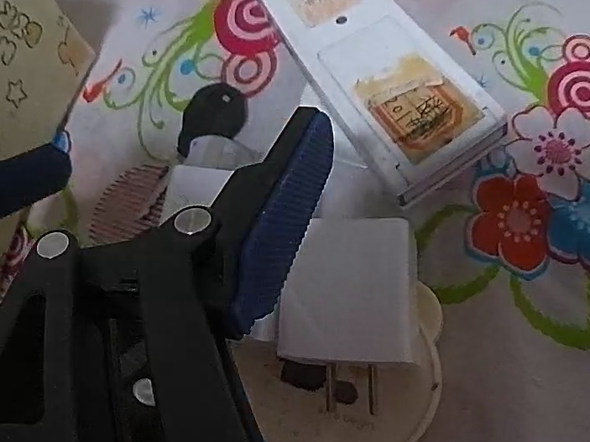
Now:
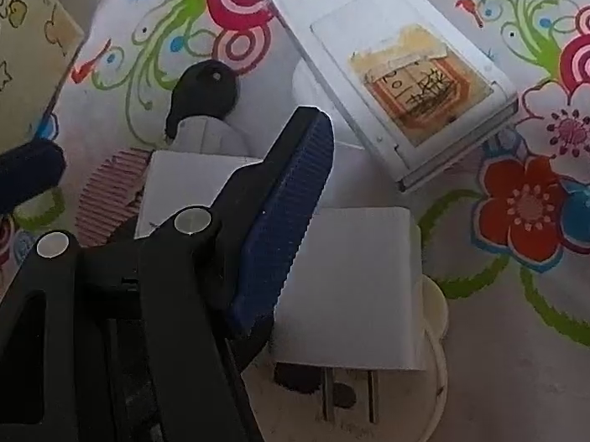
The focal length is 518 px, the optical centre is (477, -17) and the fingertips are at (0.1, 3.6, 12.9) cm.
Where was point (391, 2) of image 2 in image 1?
[391, 32]
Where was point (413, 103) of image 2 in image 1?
[412, 126]
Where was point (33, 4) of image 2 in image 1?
[48, 26]
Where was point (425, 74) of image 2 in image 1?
[423, 99]
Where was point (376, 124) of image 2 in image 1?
[379, 145]
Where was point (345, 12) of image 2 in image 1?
[349, 41]
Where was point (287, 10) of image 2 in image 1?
[295, 39]
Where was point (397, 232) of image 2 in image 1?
[396, 240]
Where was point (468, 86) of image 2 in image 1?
[462, 111]
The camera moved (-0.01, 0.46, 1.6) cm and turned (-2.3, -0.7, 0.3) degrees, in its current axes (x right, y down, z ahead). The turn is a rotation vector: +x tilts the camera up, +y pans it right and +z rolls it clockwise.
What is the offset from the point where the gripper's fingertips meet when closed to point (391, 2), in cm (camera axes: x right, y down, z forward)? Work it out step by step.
Match in image 1: (391, 32)
Lens distortion: too large to triangulate
Depth ≈ 16.9 cm
Right of the camera = (x - centre x) * depth / focal length = (391 - 477) * 16.9 / 518 = -2.8 cm
Down from the camera = (y - centre y) * depth / focal length = (2 - (-17)) * 16.9 / 518 = 0.6 cm
Offset = (right, down, depth) - fingertips = (-2.8, 0.6, 16.9) - (0.1, 3.6, 12.9) = (-2.9, -3.0, 4.0) cm
Would the fingertips close on that exact spot? no
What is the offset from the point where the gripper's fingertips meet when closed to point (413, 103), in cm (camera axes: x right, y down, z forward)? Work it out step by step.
Match in image 1: (412, 126)
Lens distortion: small
With the camera's turn undone = (412, 126) rotated by (2.3, 0.7, -0.3) degrees = (420, 104)
Parallax in x = 420 - 413 = 7 px, too small to triangulate
Depth ≈ 14.1 cm
Right of the camera = (x - centre x) * depth / focal length = (413 - 477) * 14.1 / 518 = -1.7 cm
Down from the camera = (y - centre y) * depth / focal length = (103 - (-17)) * 14.1 / 518 = 3.3 cm
Offset = (right, down, depth) - fingertips = (-1.7, 3.3, 14.1) - (0.1, 3.6, 12.9) = (-1.8, -0.3, 1.2) cm
Would the fingertips close on that exact spot? maybe
